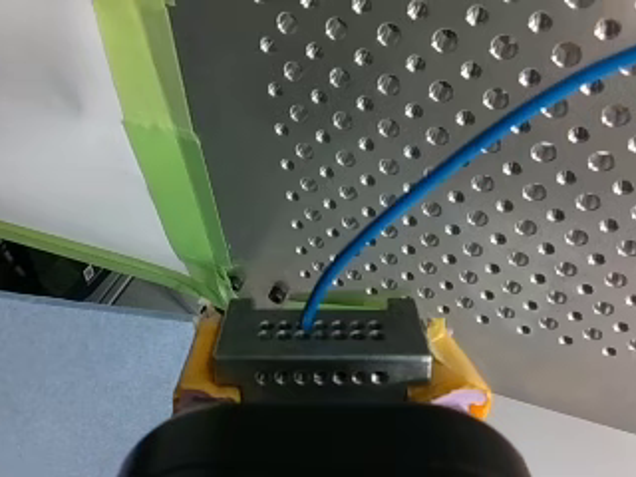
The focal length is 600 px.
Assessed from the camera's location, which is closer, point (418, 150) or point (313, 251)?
point (418, 150)

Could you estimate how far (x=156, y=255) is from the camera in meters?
0.404

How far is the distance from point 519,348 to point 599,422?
73 millimetres

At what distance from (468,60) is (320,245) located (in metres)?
0.138

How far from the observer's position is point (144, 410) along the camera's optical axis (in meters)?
0.488

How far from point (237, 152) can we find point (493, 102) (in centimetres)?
12.7

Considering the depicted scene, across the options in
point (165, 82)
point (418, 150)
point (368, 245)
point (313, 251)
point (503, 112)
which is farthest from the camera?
point (313, 251)

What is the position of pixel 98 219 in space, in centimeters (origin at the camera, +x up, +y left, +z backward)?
(1.3, 14.6, -39.8)

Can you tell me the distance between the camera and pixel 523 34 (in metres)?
0.203

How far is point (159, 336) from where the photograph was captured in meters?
0.426

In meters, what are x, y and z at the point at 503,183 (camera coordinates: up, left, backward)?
(0.022, -0.076, -0.248)

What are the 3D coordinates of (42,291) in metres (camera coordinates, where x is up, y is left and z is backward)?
(-0.078, 0.405, -0.877)

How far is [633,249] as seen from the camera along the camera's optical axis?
0.250 metres

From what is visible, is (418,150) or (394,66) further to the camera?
(418,150)

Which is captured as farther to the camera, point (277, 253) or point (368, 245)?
point (277, 253)

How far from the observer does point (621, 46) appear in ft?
0.637

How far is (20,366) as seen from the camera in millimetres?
484

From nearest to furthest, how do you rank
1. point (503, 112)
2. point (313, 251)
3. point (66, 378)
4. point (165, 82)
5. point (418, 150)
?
point (503, 112), point (418, 150), point (165, 82), point (313, 251), point (66, 378)

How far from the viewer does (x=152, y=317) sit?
0.416 m

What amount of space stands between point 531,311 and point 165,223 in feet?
0.705

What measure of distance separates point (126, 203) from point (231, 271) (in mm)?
77

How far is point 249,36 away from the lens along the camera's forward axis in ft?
0.805

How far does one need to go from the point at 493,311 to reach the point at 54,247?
0.330m
